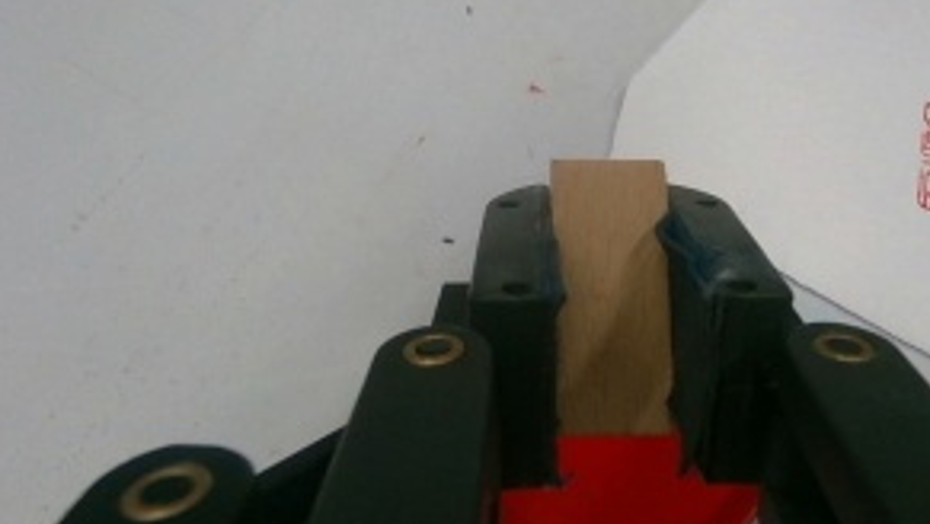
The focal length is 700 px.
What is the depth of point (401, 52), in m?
0.196
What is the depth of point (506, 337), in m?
0.082
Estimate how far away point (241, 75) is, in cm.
19.5
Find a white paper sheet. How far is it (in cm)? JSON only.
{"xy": [874, 84], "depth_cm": 18.7}
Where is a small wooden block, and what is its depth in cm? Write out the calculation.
Position in the image: (608, 193)
Endpoints: (608, 160), (615, 431)
Size in the image = √((615 - 608)² + (431 - 160)²) = 271 px
True size ≈ 3.9 cm
Distance from the camera = focal length × true size / size in the image = 700 × 3.9 / 271 = 10.1 cm
